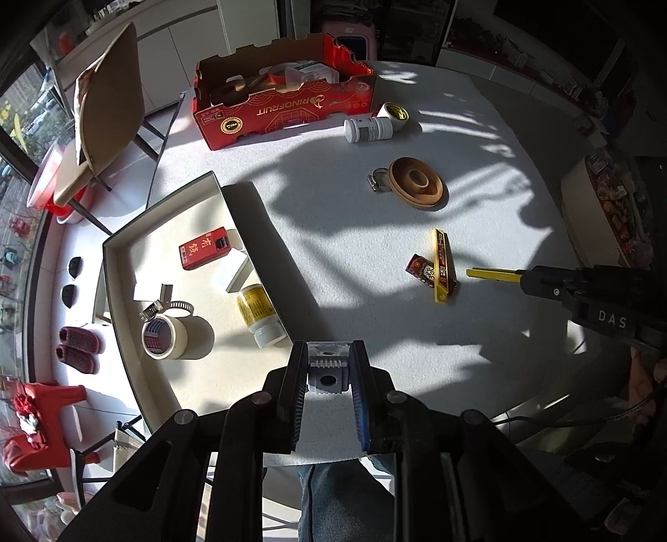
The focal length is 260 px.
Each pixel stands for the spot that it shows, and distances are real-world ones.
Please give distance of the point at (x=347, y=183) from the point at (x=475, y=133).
~32.7 centimeters
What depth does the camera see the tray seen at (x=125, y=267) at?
~29.9 centimeters
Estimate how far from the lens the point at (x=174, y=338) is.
~24.5 centimeters
